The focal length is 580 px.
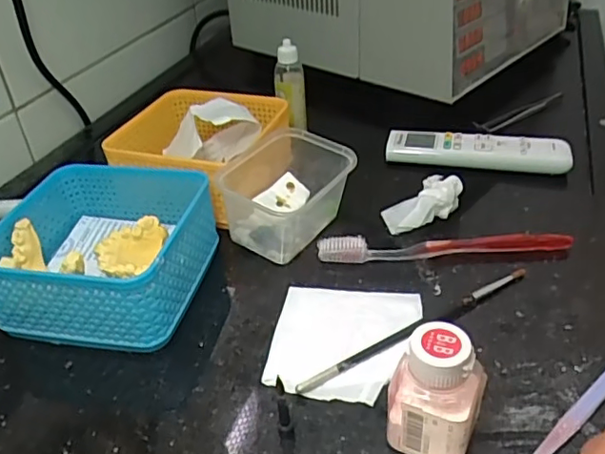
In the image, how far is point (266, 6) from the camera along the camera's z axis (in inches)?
28.88

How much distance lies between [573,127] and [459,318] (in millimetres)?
422

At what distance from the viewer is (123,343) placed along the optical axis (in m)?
0.37

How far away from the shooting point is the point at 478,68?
67.0cm

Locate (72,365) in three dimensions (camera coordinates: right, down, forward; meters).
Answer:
(-0.148, 0.089, 0.371)

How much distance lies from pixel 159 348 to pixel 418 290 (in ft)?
0.60

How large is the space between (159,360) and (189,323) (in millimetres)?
34

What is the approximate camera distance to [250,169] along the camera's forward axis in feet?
1.63

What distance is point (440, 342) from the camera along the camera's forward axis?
10.90 inches

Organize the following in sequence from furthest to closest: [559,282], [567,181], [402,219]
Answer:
[567,181] → [402,219] → [559,282]

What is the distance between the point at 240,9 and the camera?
0.78 metres

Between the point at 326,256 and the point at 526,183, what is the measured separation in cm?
22.8

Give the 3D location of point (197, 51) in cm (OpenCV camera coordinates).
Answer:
(-16.5, -27.6, 90.5)

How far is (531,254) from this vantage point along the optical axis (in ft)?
1.42

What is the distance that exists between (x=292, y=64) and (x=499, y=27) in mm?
271

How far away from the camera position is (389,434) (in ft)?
0.99

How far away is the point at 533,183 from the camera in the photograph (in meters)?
0.55

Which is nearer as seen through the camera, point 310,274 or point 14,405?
point 14,405

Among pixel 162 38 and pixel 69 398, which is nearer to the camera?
pixel 69 398

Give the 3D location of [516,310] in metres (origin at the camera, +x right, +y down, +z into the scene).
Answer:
(0.144, 0.056, 0.387)

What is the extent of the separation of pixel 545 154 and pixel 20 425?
495mm

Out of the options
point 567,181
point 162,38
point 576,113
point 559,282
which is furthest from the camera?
point 162,38
